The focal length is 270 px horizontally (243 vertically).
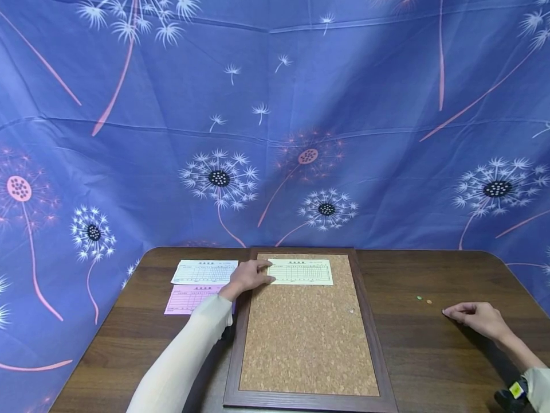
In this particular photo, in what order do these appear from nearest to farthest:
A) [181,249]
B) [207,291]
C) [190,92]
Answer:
[190,92] < [207,291] < [181,249]

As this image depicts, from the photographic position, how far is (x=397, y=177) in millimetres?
585

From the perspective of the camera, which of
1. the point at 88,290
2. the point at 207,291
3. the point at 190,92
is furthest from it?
the point at 207,291

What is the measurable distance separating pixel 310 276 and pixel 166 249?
0.444 meters

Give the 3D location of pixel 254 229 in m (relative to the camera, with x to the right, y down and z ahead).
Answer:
(-0.057, 0.069, 0.725)

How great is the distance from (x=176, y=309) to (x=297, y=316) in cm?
29.1

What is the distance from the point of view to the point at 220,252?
80.2 centimetres

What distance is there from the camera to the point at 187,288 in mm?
681

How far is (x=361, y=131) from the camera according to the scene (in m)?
0.507

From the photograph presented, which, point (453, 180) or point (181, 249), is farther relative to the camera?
point (181, 249)

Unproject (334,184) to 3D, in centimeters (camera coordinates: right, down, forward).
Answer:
(13.6, -5.5, 61.3)

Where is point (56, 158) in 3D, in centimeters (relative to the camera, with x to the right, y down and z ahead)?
(-41.3, -10.1, 49.9)

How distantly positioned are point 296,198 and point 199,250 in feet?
1.202

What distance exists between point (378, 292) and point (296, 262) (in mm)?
219

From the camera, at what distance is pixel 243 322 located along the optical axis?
1.937ft

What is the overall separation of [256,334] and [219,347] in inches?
3.29

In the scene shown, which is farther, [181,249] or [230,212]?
[181,249]

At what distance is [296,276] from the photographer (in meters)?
0.688

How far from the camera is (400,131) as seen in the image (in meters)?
0.511

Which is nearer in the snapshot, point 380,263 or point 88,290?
point 88,290

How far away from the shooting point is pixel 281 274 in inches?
27.33

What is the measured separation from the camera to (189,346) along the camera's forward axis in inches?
16.32

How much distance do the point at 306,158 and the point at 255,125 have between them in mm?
124
